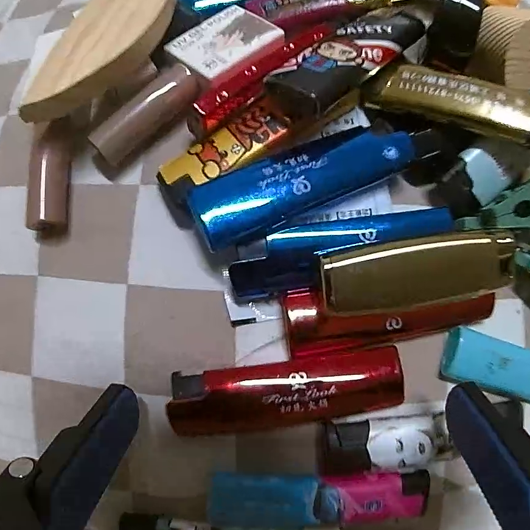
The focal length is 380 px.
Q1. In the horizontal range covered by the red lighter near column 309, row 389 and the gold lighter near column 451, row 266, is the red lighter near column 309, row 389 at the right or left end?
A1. Left

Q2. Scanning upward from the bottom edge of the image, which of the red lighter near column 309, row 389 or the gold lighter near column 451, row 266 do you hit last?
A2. The gold lighter

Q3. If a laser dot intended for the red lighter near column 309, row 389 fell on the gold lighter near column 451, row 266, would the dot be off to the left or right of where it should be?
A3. Right

